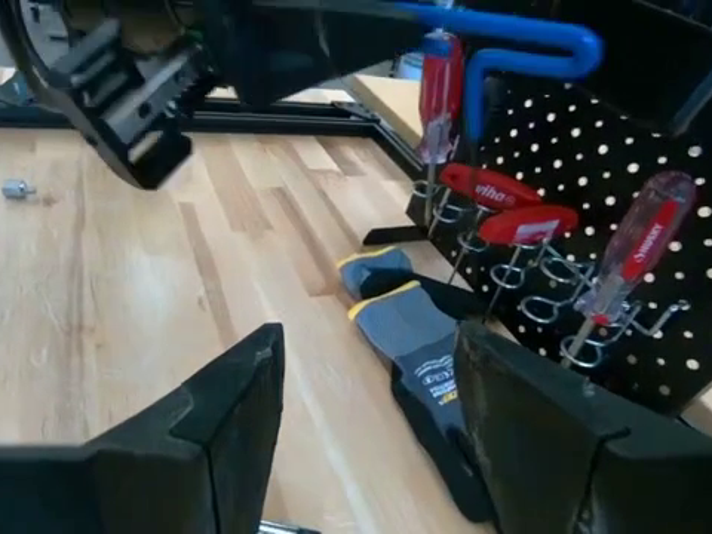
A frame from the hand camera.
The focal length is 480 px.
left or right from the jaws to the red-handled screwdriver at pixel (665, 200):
right
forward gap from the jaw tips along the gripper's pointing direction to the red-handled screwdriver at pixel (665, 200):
135 millimeters
